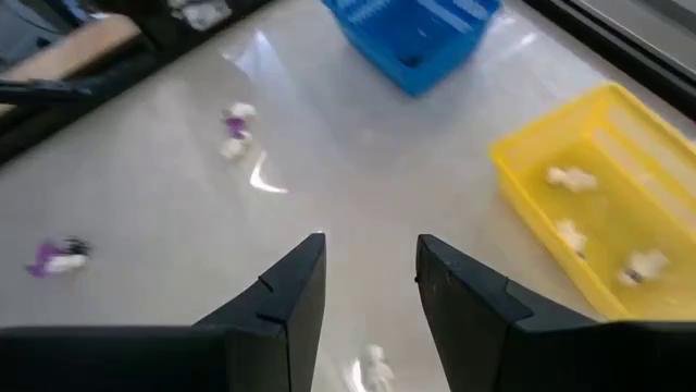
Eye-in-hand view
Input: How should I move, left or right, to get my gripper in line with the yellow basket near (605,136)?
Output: right
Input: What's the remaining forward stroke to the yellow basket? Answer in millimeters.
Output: 189 mm
